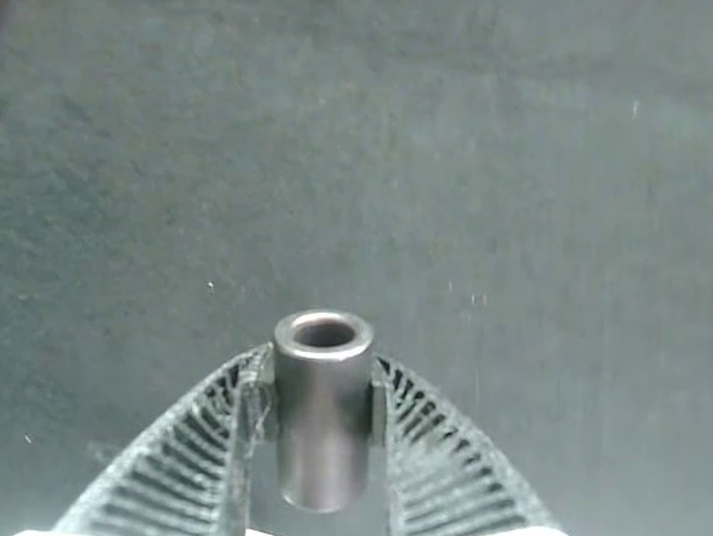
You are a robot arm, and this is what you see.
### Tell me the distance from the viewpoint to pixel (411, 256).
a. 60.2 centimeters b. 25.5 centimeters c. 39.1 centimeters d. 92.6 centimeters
b

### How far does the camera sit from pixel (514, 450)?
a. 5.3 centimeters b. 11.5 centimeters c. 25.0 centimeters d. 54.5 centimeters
c

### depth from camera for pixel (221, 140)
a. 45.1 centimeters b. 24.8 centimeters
b

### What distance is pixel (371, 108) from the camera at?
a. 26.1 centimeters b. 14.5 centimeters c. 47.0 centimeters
a

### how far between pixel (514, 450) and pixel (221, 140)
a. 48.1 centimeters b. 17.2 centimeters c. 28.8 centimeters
b

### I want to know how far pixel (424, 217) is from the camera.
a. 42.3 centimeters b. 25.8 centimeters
b

